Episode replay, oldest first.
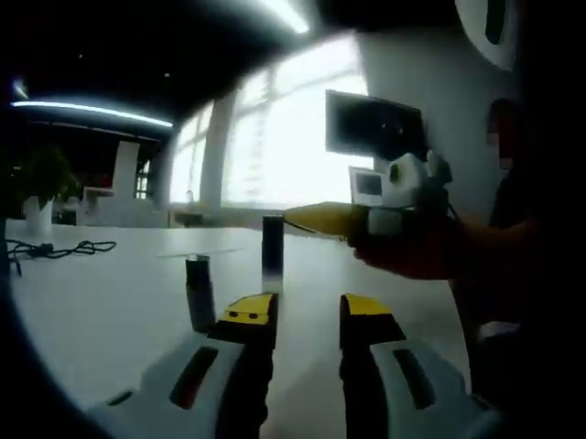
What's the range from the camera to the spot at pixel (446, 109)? ~0.837m
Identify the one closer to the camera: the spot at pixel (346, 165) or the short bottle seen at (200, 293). the short bottle seen at (200, 293)
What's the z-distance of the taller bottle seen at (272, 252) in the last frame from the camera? ~0.273m
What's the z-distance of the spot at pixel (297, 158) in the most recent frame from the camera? ~1.561m
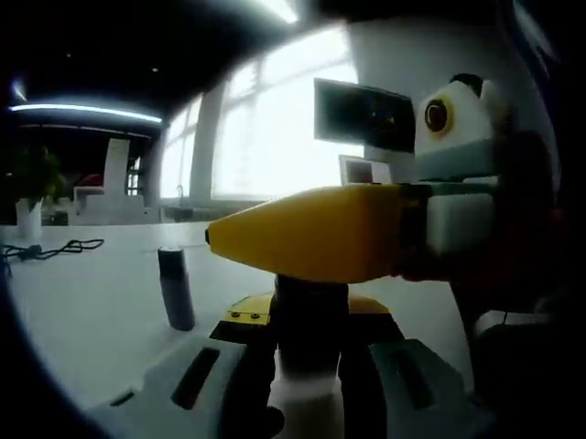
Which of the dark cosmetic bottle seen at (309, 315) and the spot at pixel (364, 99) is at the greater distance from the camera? the spot at pixel (364, 99)
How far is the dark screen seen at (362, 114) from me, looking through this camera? ~0.898m
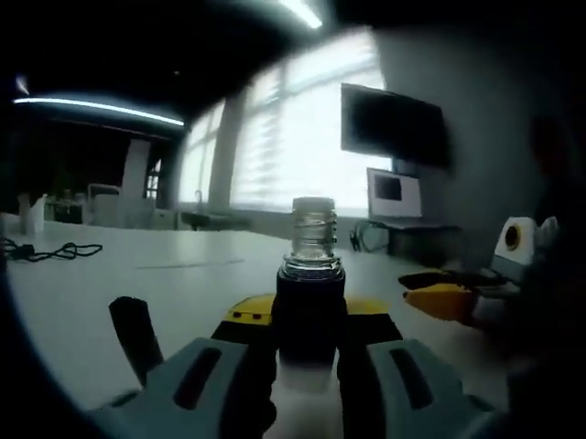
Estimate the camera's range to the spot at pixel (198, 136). ~3.053m
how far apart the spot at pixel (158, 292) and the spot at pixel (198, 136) ~3.643m
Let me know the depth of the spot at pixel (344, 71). ~1.372m
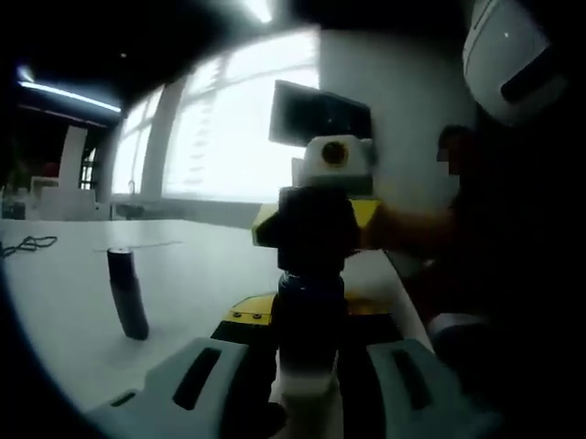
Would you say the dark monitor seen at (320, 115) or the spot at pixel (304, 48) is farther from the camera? the spot at pixel (304, 48)
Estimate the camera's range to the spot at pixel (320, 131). ~0.980m
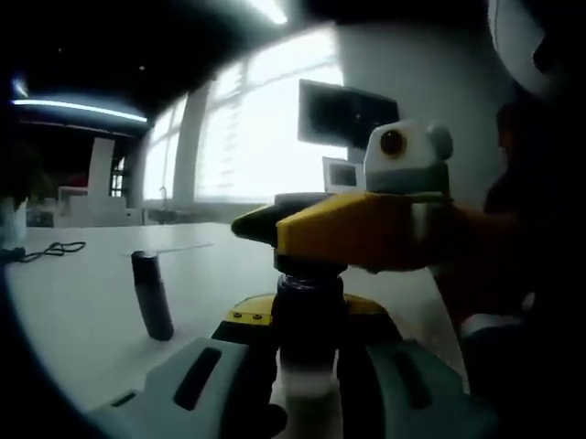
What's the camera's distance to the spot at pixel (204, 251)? ~0.451m
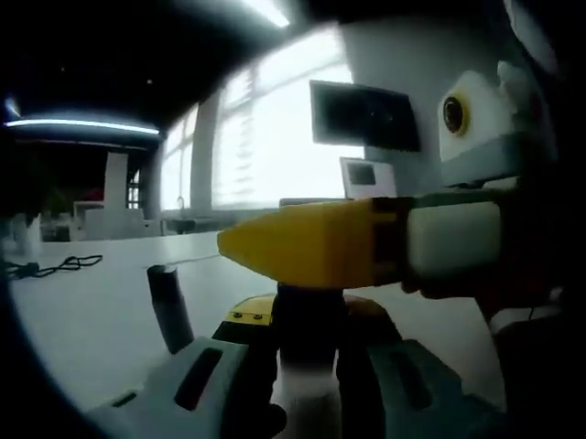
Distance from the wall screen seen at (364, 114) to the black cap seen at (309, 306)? ~1.046m
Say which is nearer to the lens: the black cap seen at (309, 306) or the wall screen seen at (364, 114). the black cap
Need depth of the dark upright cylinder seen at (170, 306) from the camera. ~0.114m
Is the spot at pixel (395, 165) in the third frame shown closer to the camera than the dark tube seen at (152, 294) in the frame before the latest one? no
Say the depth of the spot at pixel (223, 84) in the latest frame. ~1.982m
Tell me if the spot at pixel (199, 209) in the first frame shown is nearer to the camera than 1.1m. no
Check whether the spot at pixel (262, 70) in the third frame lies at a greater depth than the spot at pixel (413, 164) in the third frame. yes
